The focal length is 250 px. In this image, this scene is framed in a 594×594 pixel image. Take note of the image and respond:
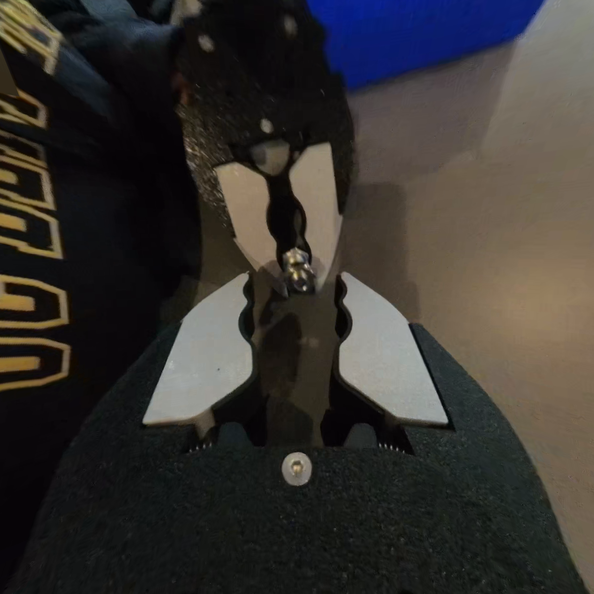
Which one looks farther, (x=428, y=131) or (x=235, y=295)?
(x=428, y=131)

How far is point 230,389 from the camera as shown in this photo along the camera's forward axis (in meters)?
0.067

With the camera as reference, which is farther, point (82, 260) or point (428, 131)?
point (428, 131)

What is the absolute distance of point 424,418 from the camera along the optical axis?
60 millimetres

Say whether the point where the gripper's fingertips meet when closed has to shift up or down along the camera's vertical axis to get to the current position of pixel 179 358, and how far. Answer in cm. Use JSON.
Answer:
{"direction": "down", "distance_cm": 2.9}

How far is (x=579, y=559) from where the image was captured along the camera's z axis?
0.417 feet

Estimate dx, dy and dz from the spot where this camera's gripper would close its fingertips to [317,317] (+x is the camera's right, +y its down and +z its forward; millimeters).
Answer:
(16, 26, 43)

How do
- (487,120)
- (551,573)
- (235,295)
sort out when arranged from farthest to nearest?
(487,120) → (235,295) → (551,573)

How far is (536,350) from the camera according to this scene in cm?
15.9

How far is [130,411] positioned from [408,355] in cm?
7.8

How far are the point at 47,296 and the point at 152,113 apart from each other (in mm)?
158

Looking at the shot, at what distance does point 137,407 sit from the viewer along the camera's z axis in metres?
0.063

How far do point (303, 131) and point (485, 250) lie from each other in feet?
0.502

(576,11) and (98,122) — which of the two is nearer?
(98,122)

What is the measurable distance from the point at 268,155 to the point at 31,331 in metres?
0.147

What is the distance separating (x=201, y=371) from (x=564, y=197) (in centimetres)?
27.2

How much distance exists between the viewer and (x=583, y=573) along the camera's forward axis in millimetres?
126

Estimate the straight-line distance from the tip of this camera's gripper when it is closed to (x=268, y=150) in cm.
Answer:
8.3

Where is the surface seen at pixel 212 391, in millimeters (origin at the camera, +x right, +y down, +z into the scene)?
(-23, 25, 67)

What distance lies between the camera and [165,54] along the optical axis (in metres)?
0.160

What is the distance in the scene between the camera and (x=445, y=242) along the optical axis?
0.189m

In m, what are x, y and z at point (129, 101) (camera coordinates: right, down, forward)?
(-0.119, -0.140, 0.178)

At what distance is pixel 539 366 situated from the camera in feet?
0.512

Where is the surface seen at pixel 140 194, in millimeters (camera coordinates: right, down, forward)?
(-111, -73, 177)

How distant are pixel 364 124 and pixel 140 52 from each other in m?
0.181

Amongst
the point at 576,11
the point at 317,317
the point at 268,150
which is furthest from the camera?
the point at 576,11

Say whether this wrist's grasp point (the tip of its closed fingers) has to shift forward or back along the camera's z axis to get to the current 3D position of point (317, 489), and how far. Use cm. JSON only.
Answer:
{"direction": "back", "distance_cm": 9.7}
